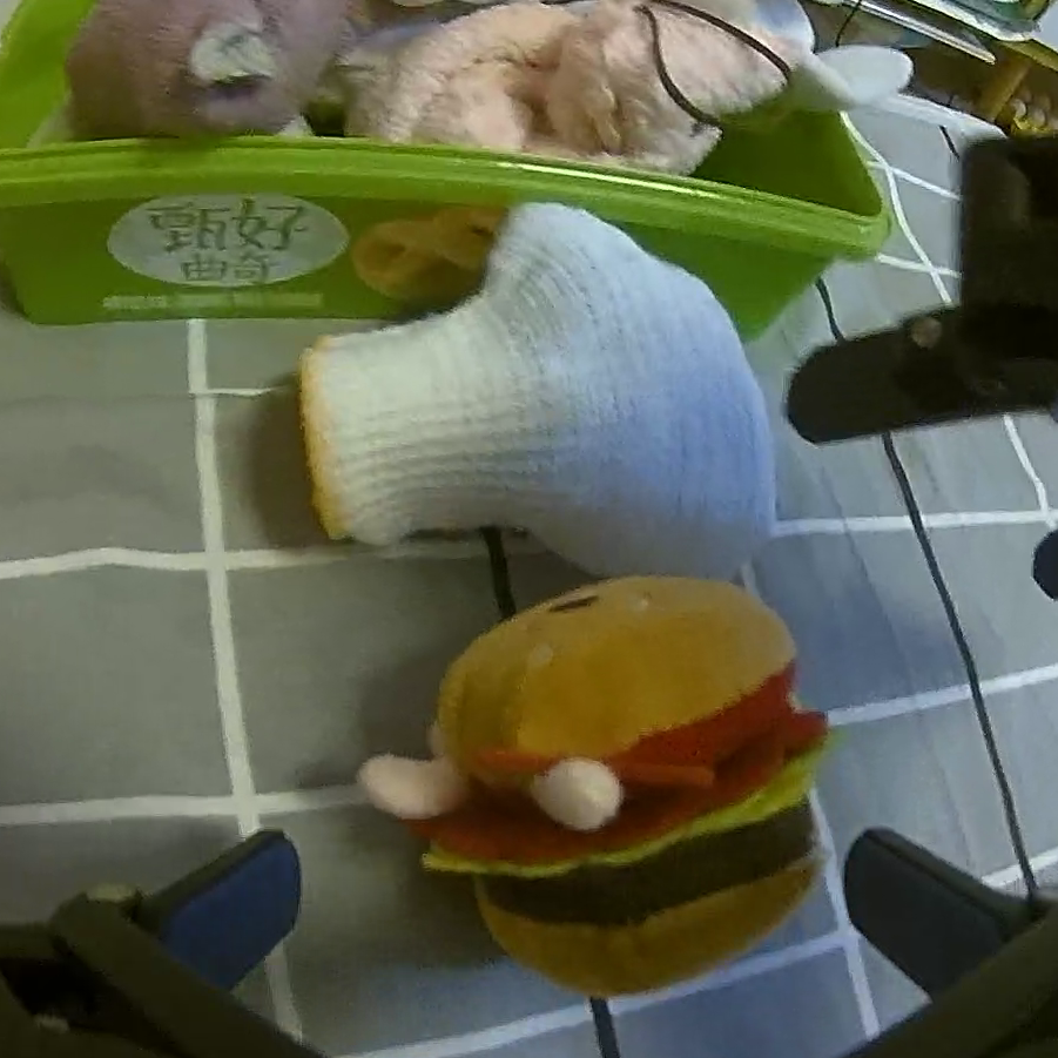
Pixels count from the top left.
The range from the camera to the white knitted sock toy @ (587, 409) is eighteen centimetres.
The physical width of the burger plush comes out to eight centimetres.
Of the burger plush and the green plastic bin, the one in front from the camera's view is the burger plush.
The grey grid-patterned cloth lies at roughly eighteen centimetres from the camera.
